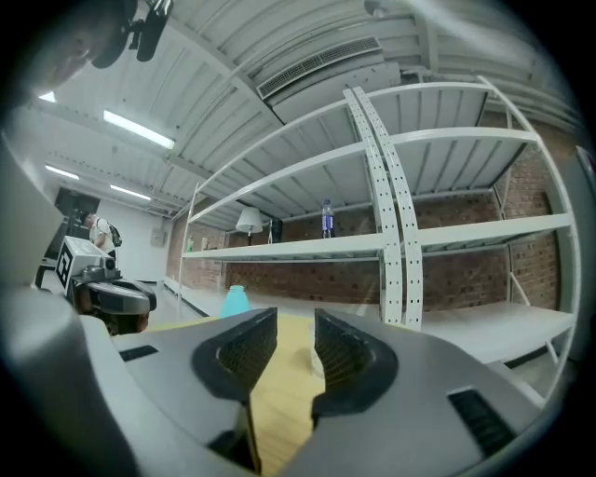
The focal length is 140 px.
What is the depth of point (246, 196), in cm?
96.5
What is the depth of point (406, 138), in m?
0.40
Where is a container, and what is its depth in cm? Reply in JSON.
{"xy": [235, 301], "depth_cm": 23.7}
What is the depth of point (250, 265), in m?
1.63
